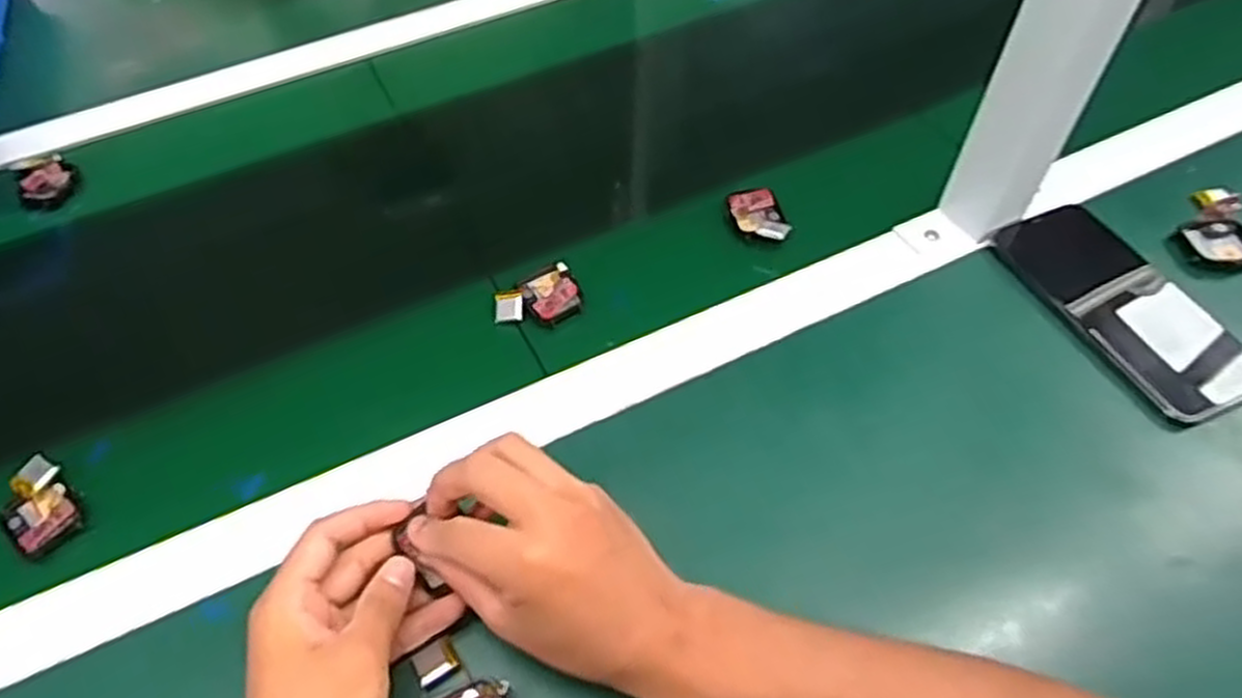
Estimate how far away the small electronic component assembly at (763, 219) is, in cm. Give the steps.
Opposite edges: (732, 224), (791, 224)
Real size ~ 4.3 cm
Size in the image = 791 - 732 = 59 px
Focal length ~ 830 px
Distance = focal length * real size / size in the image = 830 * 4.3 / 59 = 60.5 cm
